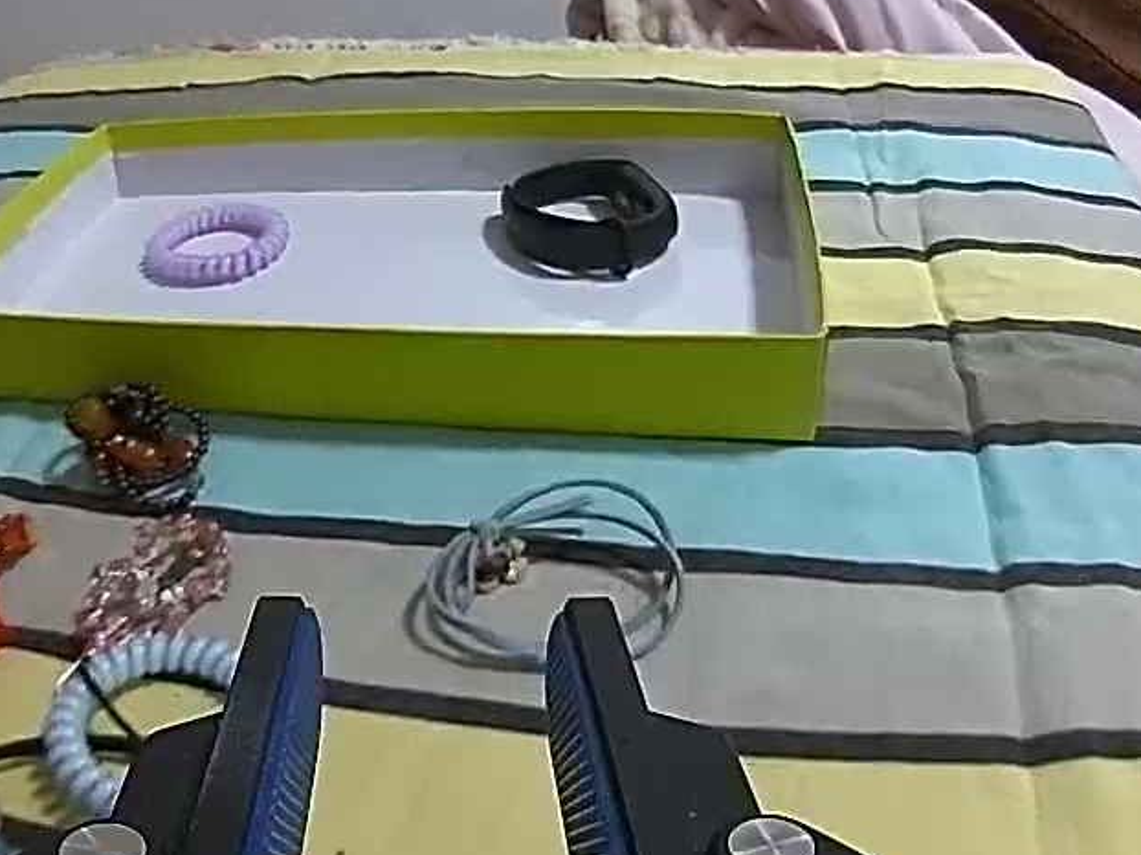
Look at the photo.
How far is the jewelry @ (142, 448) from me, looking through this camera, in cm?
30.5 cm.
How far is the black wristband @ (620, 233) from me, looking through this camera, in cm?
36.2 cm.
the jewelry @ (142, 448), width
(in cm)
4.2 cm.
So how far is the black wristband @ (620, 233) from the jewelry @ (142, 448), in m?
0.166 m.
